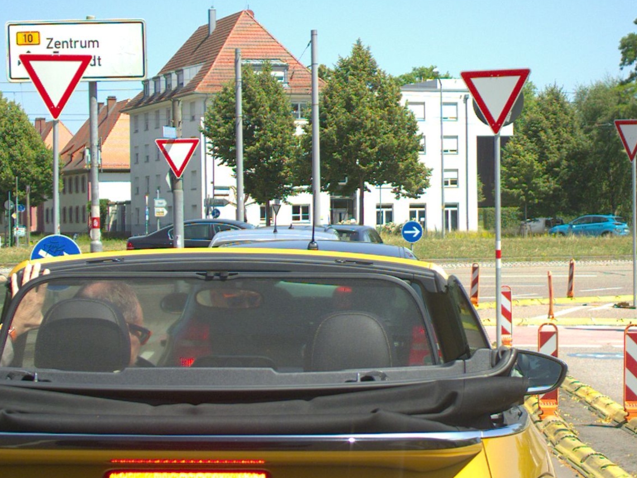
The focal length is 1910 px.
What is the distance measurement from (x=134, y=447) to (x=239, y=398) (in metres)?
0.29

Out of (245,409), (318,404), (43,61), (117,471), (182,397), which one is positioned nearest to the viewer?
(117,471)

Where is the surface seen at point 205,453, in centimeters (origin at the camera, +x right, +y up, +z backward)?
(-21, -40, -362)

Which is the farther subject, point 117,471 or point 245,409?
point 245,409

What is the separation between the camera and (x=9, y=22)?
82.4ft

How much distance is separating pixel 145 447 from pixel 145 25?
22.3 meters

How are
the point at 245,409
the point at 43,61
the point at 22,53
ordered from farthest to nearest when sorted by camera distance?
the point at 22,53 → the point at 43,61 → the point at 245,409

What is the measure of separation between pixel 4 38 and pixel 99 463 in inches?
870

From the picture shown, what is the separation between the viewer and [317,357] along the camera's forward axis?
183 inches

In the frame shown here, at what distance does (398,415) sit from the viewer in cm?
373

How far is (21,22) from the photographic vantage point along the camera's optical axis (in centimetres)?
2512

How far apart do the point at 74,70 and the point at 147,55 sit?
428 cm

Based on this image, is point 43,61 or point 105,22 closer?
point 43,61

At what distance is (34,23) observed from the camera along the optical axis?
25513 millimetres

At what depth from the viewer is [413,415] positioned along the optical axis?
12.2 ft

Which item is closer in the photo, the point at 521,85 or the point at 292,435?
the point at 292,435

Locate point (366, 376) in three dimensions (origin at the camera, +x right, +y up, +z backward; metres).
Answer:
(0.12, -0.33, -4.63)

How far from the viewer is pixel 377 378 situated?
4.65m

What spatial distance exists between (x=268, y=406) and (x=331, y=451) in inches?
9.1

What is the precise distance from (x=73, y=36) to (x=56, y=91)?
427cm

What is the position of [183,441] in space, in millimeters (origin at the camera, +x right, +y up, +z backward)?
(-257, -385, -3656)

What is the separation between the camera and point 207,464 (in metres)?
3.58

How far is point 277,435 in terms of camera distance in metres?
3.71
